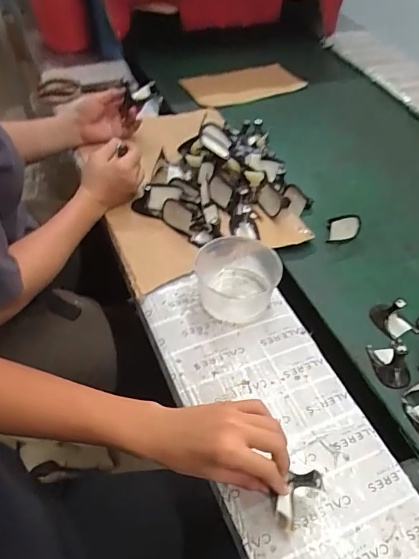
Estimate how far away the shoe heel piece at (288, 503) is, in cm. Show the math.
Edges: (317, 470), (278, 523)
Real size ≈ 6.5 cm
Apparent size = √((317 - 278)² + (523 - 470)²) = 66 px
Focal length ≈ 440 px
Distance from the camera = focal length × real size / apparent size = 440 × 6.5 / 66 = 43.3 cm
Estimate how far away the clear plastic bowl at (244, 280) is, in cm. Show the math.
Edges: (194, 269), (283, 269)
Real size ≈ 12.7 cm
Apparent size = 283 - 194 = 89 px
Distance from the camera = focal length × real size / apparent size = 440 × 12.7 / 89 = 62.8 cm
